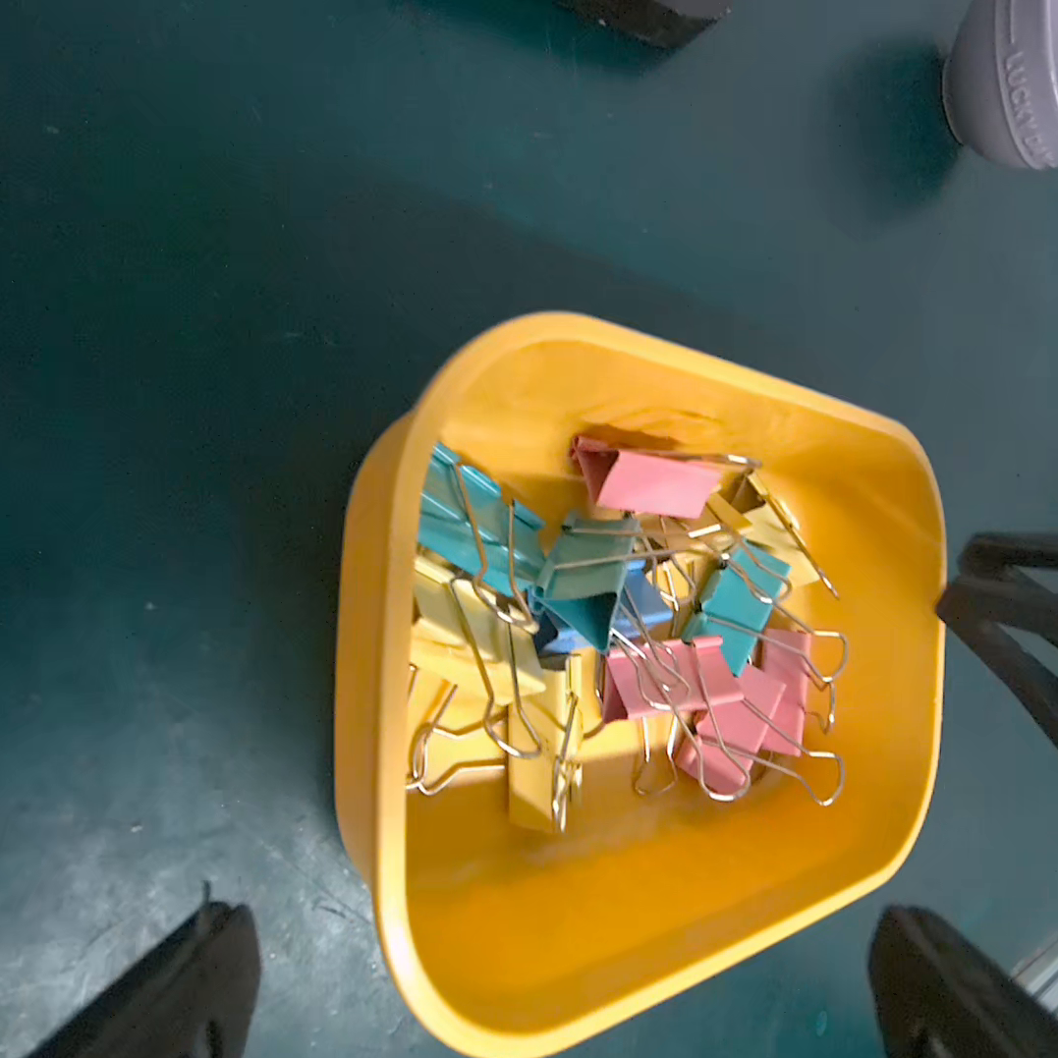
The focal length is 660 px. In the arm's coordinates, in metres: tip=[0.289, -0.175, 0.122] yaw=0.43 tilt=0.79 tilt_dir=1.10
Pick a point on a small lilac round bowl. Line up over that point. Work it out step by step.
Small lilac round bowl: at (1030, 59)
Spot straight below the gripper: (349, 786)
Error right in the picture ≈ 0.337 m
Error up in the picture ≈ 0.291 m
Picture right, in the arm's axes = (cos(yaw), sin(yaw)) = (cos(0.43), sin(0.43)) = (0.909, 0.417)
Picture up, in the arm's axes = (-sin(yaw), cos(yaw)) = (-0.417, 0.909)
Move = error right × picture right + error up × picture up = 0.337 × (0.909, 0.417) + 0.291 × (-0.417, 0.909) = (0.185, 0.405) m
Goal = tip + move = (0.289, -0.175) + (0.185, 0.405) = (0.474, 0.230) m
Length of the move = √(0.185² + 0.405²) = 0.445 m
Lined up before the move (within 0.02 m)? 0.445 ≥ 0.02, so no
